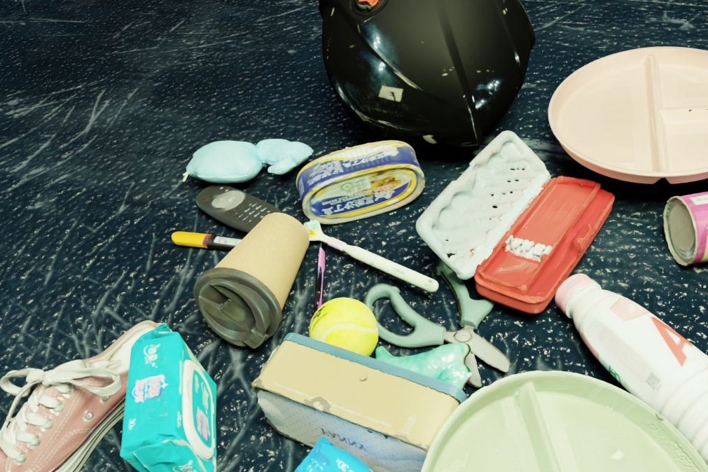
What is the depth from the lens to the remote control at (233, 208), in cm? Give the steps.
Edge pixels: (196, 198), (280, 211)
Real size parallel to the image plane ≈ 10.5 cm
Apparent size = sqrt((280 - 196)^2 + (211 - 198)^2) = 85 px
Focal length ≈ 640 px
Depth = focal length * real size / apparent size = 640 * 10.5 / 85 = 79.1 cm
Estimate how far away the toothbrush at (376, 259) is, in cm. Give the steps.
Edge pixels: (303, 226), (435, 291)
Real size parallel to the image plane ≈ 15.7 cm
Apparent size = sqrt((435 - 303)^2 + (291 - 226)^2) = 147 px
Depth = focal length * real size / apparent size = 640 * 15.7 / 147 = 68.4 cm
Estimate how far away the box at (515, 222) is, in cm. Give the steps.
Edge pixels: (573, 177), (487, 298)
Real size parallel to the image plane ≈ 15.5 cm
Apparent size = sqrt((573 - 487)^2 + (298 - 177)^2) = 148 px
Depth = focal length * real size / apparent size = 640 * 15.5 / 148 = 67.0 cm
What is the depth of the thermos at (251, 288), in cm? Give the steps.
Edge pixels: (209, 327), (308, 235)
Real size parallel to the image plane ≈ 14.1 cm
Apparent size = sqrt((308 - 209)^2 + (327 - 235)^2) = 135 px
Depth = focal length * real size / apparent size = 640 * 14.1 / 135 = 66.8 cm
